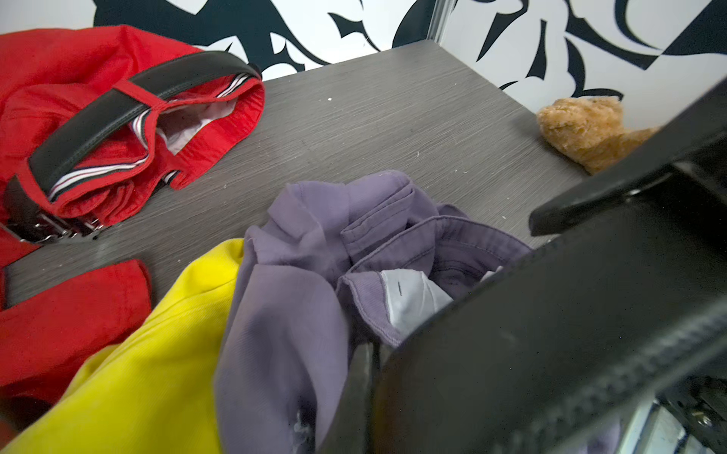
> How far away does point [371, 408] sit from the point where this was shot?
6.4 cm
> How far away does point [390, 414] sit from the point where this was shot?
6.1 cm
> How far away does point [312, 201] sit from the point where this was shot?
26.3 cm
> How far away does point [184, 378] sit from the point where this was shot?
16.1 cm
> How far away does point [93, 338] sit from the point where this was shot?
23.4 cm
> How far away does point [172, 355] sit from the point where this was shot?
16.4 cm
